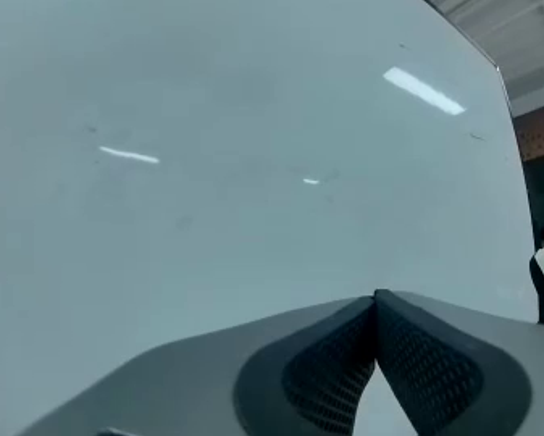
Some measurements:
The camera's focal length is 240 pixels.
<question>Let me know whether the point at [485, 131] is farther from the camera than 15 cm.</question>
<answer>Yes.</answer>
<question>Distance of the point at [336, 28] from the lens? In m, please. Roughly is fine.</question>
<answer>Approx. 0.26 m.</answer>
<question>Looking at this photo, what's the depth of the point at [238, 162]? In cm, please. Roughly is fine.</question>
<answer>Approx. 22 cm.</answer>
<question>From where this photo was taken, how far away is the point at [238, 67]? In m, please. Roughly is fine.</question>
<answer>Approx. 0.22 m.</answer>
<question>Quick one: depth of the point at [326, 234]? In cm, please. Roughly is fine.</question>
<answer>Approx. 24 cm.</answer>
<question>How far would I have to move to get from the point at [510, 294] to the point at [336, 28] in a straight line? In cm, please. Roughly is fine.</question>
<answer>Approx. 61 cm.</answer>
